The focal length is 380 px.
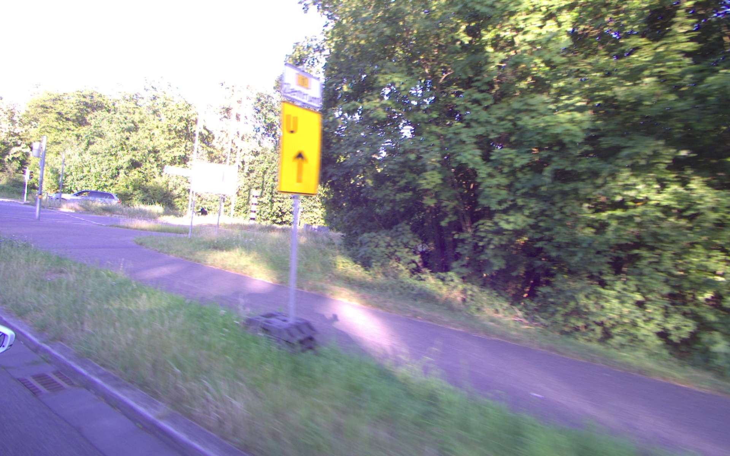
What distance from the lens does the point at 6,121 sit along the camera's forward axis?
54.6 metres

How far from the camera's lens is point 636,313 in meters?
5.71

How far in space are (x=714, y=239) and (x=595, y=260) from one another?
156 cm

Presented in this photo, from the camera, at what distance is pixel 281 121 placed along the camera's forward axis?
3.73m

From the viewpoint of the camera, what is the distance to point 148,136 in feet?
192

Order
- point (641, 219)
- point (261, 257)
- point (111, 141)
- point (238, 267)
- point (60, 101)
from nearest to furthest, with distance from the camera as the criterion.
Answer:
point (641, 219), point (238, 267), point (261, 257), point (111, 141), point (60, 101)

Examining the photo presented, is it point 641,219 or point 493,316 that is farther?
point 493,316

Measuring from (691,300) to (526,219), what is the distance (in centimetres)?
314

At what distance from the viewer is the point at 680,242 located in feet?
18.7

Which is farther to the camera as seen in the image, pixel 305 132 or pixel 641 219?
pixel 641 219

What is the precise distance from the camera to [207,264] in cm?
947

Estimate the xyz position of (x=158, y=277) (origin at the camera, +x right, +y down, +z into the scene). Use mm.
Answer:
(-4120, 741, 7439)

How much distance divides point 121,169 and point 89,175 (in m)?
3.35

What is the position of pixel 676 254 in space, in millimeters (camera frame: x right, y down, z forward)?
(5453, 271, 6604)

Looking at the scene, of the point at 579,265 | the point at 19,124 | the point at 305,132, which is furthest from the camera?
the point at 19,124

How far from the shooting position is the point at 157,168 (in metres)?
49.8

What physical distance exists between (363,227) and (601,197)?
7.68 metres

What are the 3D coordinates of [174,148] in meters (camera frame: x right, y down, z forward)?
(-26.70, -11.98, 52.22)

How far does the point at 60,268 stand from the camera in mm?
6870

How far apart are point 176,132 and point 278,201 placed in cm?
1808

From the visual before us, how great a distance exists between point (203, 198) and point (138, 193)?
7.27 metres

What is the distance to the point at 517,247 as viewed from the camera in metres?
9.12

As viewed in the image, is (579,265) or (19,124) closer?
(579,265)
